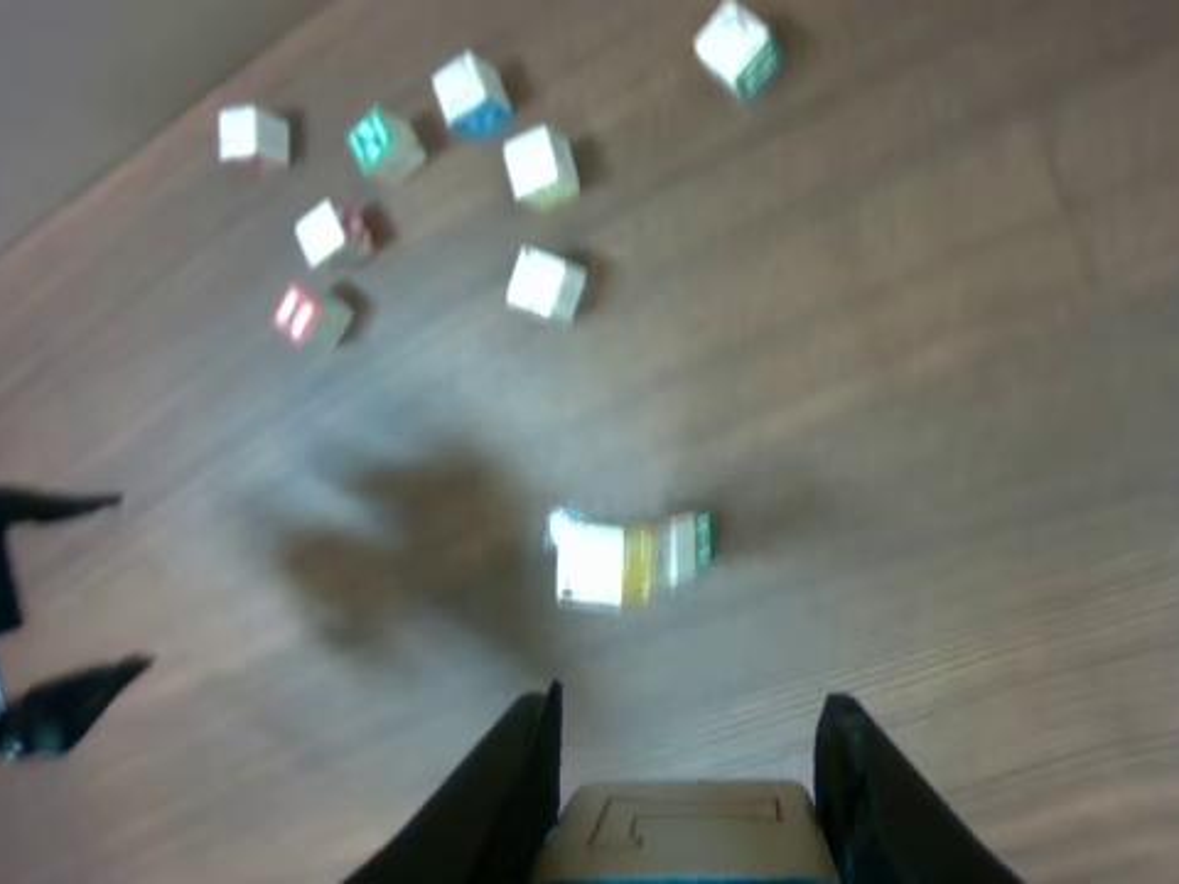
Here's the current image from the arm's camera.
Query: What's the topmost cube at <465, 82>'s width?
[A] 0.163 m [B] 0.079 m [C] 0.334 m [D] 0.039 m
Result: D
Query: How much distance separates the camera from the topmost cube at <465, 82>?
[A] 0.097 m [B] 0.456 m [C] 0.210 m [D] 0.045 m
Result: B
